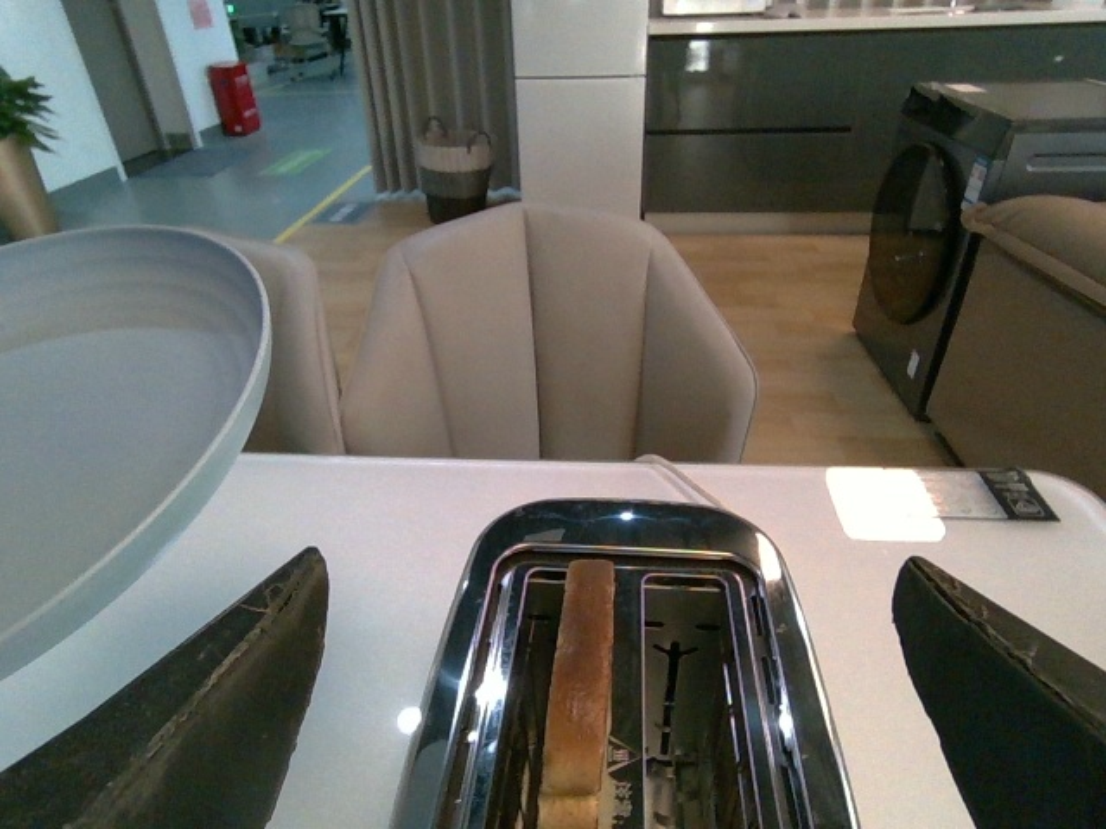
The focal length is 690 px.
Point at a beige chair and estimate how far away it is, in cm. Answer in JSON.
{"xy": [545, 339], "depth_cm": 87.7}
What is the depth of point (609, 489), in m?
0.678
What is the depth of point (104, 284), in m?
0.264
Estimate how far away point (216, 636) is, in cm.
7.8
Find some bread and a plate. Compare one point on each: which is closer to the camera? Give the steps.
Bread: pixel (579, 689), depth ~ 20.7 cm
Plate: pixel (121, 398), depth ~ 24.8 cm
Comparison: 20.7 < 24.8
Closer: bread
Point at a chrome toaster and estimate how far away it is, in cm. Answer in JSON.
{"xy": [776, 689], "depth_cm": 25.6}
